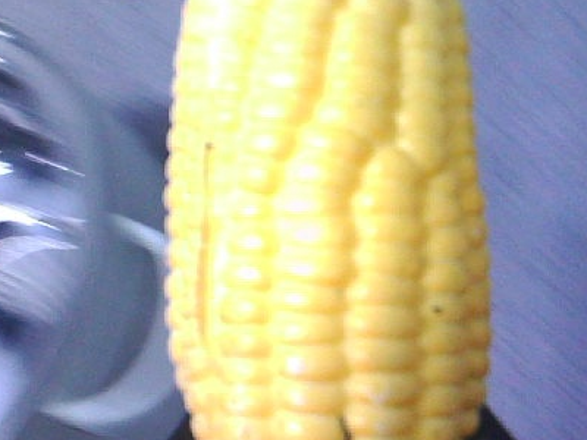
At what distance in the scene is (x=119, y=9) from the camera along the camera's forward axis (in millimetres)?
520

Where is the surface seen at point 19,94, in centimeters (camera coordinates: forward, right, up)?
(31.5, -11.7, 5.4)

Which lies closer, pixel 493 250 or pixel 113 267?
pixel 113 267

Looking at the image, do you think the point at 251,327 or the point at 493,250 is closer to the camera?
the point at 251,327

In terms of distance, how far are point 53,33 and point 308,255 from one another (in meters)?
0.501

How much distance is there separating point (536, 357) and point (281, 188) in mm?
280

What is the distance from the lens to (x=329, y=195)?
7.8cm

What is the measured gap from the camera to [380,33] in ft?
0.265

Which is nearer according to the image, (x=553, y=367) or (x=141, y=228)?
(x=141, y=228)

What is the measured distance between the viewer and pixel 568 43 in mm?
399

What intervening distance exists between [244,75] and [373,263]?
26 millimetres

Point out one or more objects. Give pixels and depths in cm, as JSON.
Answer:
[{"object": "corn", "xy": [329, 239], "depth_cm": 7.7}, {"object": "pale handle", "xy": [144, 387], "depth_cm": 25.4}]

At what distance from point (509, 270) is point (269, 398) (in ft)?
0.955

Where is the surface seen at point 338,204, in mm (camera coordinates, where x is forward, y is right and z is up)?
(78, 5, 2)

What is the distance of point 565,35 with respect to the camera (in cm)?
40.2

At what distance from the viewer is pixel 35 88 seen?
11.64 inches

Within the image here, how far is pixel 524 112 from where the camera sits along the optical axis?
387mm

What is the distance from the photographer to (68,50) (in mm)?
515
